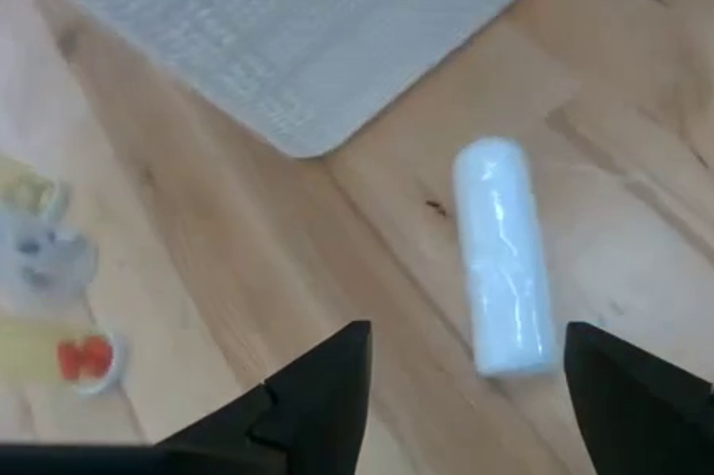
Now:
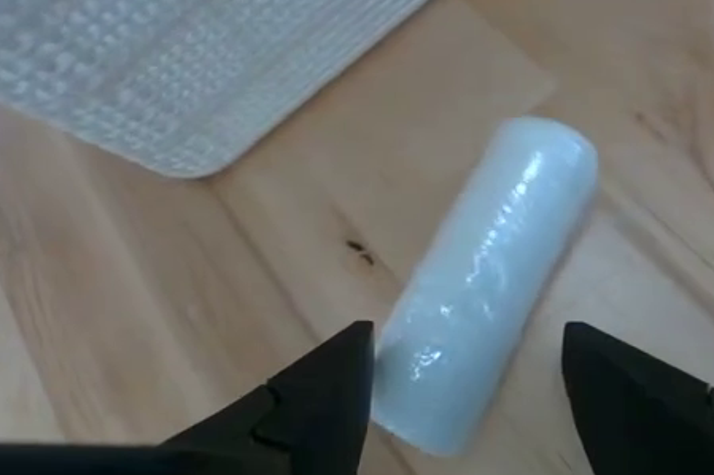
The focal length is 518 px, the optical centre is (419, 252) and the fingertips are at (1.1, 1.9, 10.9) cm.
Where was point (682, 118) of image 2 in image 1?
[673, 107]
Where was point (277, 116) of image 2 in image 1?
[376, 108]
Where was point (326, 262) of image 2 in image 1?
[412, 217]
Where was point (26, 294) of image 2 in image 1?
[180, 246]
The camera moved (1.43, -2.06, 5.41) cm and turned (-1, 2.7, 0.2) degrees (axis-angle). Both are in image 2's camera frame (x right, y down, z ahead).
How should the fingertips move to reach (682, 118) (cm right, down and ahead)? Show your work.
Match in image 1: (673, 107)
Lens distortion: small
Without the rotation = (673, 107) rotated by (1, -2.7, -0.2) degrees = (644, 100)
Shift in x = 644 − 682 = -38 px
Pixels from centre = 644 − 419 = 225 px
Depth = (focal length × move right − pixels from centre × move ahead) / shift = (518 × 1.43 − 225 × 5.41) / (-38) = (740.74 − 1217.25) / (-38) = -476.51 / (-38) = 12.5 cm
Right of the camera = (x − centre x) × depth / focal length = (682 − 419) × 12.5 / 518 = 6.3 cm
Down from the camera = (y − centre y) × depth / focal length = (118 − 252) × 12.5 / 518 = -3.2 cm
From the fingertips = (right, down, depth) − fingertips = (6.3, -3.2, 12.5) − (1.1, 1.9, 10.9) = (5.2, -5.1, 1.6) cm
Would closing now pinch that exact spot? no
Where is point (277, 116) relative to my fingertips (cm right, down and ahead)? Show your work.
Match in image 1: (376, 108)
Lens distortion: small
Without the rotation = (376, 108) rotated by (1, -2.7, -0.2) degrees = (351, 98)
Shift in x = 351 − 277 = 74 px
Pixels from centre = 351 − 419 = -68 px
Depth = (focal length × move right − pixels from centre × move ahead) / shift = (518 × 1.43 − (-68) × 5.41) / 74 = (740.74 − (-367.88)) / 74 = 1108.62 / 74 = 15.0 cm
Right of the camera = (x − centre x) × depth / focal length = (277 − 419) × 15.0 / 518 = -4.1 cm
Down from the camera = (y − centre y) × depth / focal length = (116 − 252) × 15.0 / 518 = -3.9 cm
From the fingertips = (right, down, depth) − fingertips = (-4.1, -3.9, 15.0) − (1.1, 1.9, 10.9) = (-5.2, -5.8, 4.1) cm
Would closing now pinch that exact spot? no
